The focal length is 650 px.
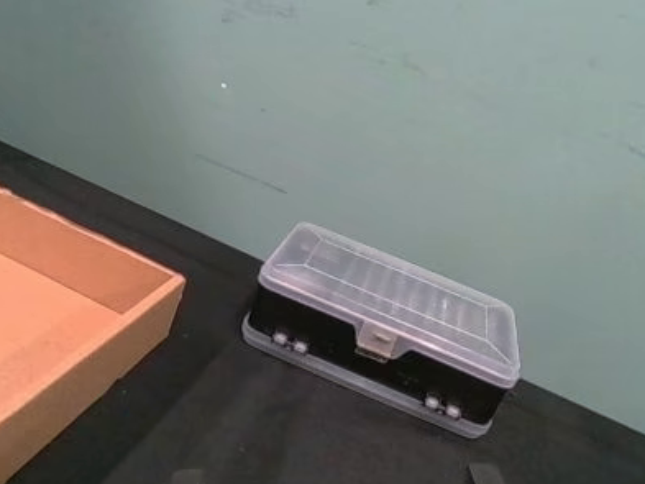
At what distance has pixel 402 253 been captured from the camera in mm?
731

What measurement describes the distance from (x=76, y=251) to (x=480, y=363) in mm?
234

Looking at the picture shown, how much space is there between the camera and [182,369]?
0.338m

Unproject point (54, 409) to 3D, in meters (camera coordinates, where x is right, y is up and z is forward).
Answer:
(-0.109, -0.068, 0.255)

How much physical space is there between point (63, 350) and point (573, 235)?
0.527 metres

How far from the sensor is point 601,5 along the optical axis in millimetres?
598

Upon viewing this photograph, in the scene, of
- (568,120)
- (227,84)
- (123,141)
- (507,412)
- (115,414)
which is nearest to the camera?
(115,414)

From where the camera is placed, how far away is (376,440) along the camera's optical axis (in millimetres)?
343

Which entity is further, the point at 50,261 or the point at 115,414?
the point at 50,261

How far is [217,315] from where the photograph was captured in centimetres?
39.6

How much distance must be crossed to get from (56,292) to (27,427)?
0.132 metres

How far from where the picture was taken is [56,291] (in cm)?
35.7

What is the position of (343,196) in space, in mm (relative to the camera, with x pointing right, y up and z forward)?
(23, 51, 731)

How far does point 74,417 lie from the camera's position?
0.912 ft

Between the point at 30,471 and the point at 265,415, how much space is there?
4.66 inches

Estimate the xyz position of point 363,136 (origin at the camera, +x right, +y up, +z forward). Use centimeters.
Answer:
(4.3, 11.3, 70.2)

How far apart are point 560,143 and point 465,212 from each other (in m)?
0.115

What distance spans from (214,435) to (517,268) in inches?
18.80

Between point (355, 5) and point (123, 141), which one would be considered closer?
point (355, 5)

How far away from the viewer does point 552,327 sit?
0.709 m

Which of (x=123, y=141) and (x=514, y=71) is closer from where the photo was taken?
(x=514, y=71)

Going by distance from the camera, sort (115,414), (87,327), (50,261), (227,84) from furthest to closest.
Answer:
(227,84) → (50,261) → (87,327) → (115,414)

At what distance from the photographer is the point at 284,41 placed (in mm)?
693
